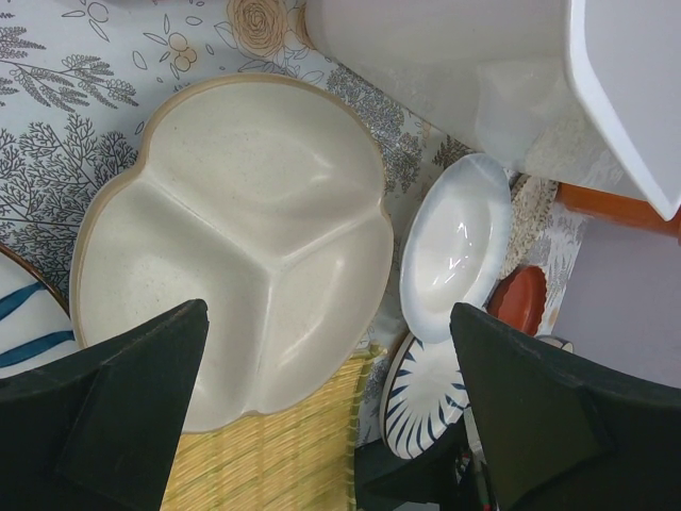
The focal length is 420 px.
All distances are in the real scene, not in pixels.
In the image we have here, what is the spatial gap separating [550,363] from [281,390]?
0.219 metres

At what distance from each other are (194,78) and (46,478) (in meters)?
0.205

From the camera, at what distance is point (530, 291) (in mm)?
633

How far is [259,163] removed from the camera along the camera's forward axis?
24.7 centimetres

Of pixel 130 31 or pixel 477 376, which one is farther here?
pixel 130 31

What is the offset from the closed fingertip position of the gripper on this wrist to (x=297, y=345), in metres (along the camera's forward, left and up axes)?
(0.144, 0.023, -0.042)

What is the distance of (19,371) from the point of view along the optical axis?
195 mm

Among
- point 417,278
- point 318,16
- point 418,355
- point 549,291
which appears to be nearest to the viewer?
point 318,16

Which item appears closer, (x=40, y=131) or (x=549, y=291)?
(x=40, y=131)

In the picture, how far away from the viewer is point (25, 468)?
6.3 centimetres

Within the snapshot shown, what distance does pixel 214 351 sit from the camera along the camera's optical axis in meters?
0.253

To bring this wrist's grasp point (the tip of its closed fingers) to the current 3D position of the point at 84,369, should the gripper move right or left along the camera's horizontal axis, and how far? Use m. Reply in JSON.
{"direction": "left", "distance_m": 0.048}

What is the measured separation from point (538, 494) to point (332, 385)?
0.911ft

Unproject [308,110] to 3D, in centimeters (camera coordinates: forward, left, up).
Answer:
(24.0, 1.4, 8.6)

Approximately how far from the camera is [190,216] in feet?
0.673

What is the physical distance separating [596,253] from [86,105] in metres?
0.839

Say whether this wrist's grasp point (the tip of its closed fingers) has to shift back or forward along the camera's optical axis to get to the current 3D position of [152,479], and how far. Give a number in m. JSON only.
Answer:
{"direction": "back", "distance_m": 0.044}

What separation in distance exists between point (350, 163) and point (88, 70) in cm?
15.1

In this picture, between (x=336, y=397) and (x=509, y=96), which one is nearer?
(x=509, y=96)

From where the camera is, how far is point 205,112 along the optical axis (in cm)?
20.0

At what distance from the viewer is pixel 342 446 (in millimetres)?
397

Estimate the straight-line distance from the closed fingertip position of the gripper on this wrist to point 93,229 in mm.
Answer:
106

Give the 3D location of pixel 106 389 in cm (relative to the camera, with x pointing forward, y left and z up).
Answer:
(8.3, 4.5, -2.6)

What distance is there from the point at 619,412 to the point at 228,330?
8.68 inches

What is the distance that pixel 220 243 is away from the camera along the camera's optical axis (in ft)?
0.731

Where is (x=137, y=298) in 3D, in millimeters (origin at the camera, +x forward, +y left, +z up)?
(210, 98, -20)

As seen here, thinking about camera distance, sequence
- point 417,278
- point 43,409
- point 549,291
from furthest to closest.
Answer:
point 549,291, point 417,278, point 43,409
